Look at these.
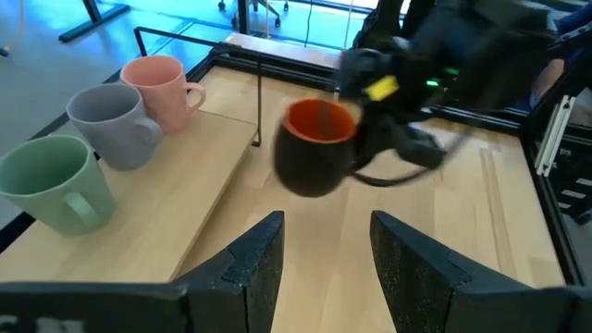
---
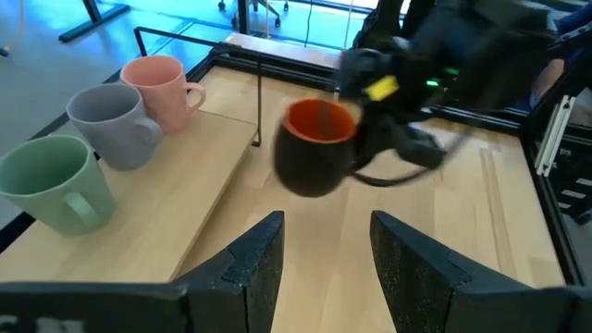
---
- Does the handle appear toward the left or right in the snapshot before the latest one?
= left
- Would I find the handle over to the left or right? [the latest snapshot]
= left
